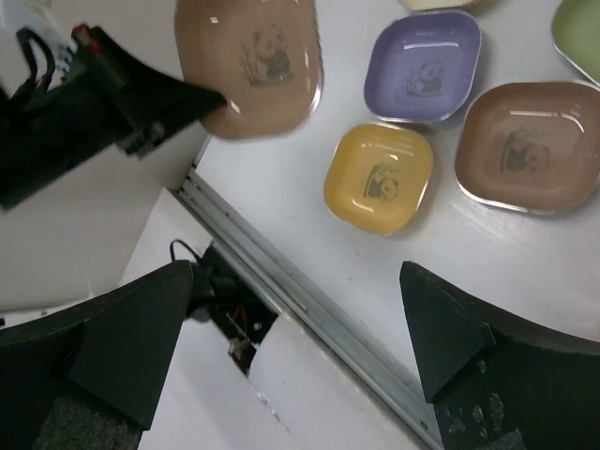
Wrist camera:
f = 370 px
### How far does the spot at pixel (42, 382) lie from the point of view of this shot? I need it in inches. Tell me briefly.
It's 2.7 inches away.

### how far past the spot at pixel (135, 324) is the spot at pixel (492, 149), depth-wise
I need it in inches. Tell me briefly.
About 13.5 inches.

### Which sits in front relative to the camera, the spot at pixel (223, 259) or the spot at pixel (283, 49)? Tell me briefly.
Closer: the spot at pixel (283, 49)

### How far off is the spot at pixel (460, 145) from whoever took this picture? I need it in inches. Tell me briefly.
Roughly 17.3 inches from the viewpoint.

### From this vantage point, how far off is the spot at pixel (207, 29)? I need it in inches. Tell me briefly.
The camera is 13.1 inches from the spot at pixel (207, 29).

